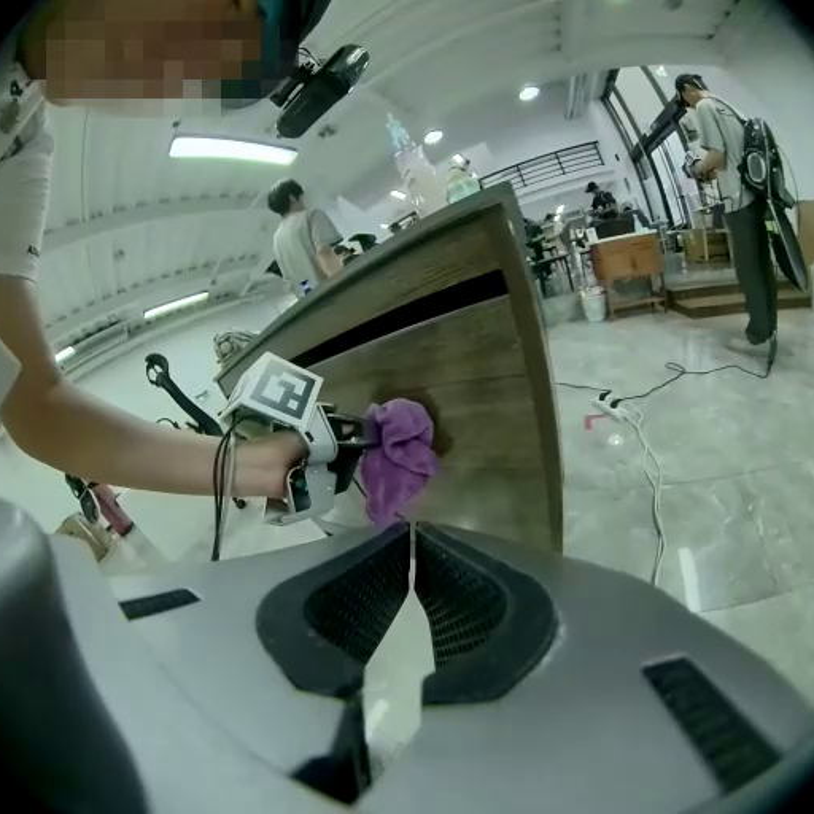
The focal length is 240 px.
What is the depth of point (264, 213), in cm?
254.0
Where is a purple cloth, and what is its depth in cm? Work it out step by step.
Location: (398, 471)
Opposite edges: (391, 401), (404, 504)
Size in pixels = √((404 - 391)² + (504 - 401)²) = 104 px
True size ≈ 14.2 cm
Distance = focal length × true size / size in pixels = 240 × 14.2 / 104 = 32.8 cm
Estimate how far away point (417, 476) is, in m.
0.325
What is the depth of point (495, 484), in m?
0.317
